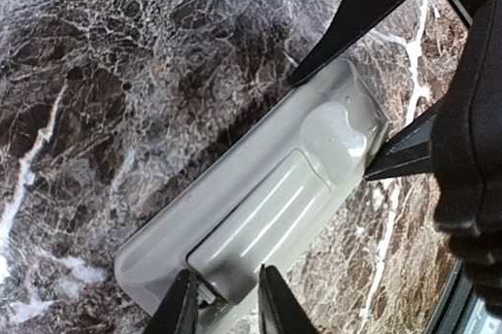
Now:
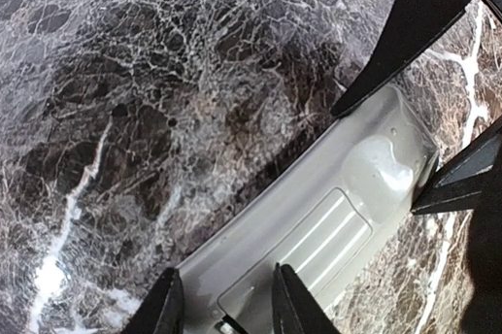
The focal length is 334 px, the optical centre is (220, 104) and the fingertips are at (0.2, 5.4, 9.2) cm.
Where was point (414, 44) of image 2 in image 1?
[369, 16]
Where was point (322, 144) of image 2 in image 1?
[282, 108]
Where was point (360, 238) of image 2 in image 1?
[319, 198]
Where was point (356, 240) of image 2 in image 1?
[315, 200]
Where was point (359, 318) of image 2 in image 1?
[312, 284]
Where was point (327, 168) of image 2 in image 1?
[286, 131]
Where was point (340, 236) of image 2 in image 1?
[301, 196]
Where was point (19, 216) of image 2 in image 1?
out of view
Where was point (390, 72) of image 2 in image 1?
[346, 42]
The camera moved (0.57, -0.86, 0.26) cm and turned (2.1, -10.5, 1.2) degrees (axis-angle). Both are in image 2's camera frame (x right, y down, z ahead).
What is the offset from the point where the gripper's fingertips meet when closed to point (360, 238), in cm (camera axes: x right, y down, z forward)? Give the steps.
Same point in image 1: (319, 198)
Lens distortion: too large to triangulate
Depth by eye ≈ 10.5 cm
Right of the camera ≈ 5.0 cm
Down from the camera ≈ 4.8 cm
From the fingertips = (right, down, depth) − fingertips = (5.0, 4.8, 10.5) − (0.2, 5.4, 9.2) = (4.8, -0.6, 1.3) cm
Would closing now pinch that exact spot? maybe
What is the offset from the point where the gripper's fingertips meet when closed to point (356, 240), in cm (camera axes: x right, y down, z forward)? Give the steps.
Same point in image 1: (315, 200)
Lens distortion: too large to triangulate
Depth by eye ≈ 10.5 cm
Right of the camera ≈ 4.8 cm
Down from the camera ≈ 4.8 cm
From the fingertips = (right, down, depth) − fingertips = (4.8, 4.8, 10.5) − (0.2, 5.4, 9.2) = (4.6, -0.6, 1.3) cm
Would closing now pinch that exact spot? maybe
